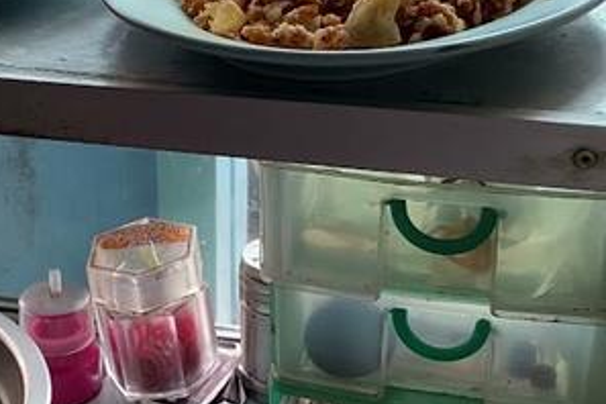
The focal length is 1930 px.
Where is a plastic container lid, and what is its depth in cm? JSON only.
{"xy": [145, 266], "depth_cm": 114.2}
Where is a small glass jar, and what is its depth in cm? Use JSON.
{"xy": [152, 309], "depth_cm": 114.5}
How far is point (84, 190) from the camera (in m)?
1.27
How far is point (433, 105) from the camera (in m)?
0.77
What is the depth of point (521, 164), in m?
0.77
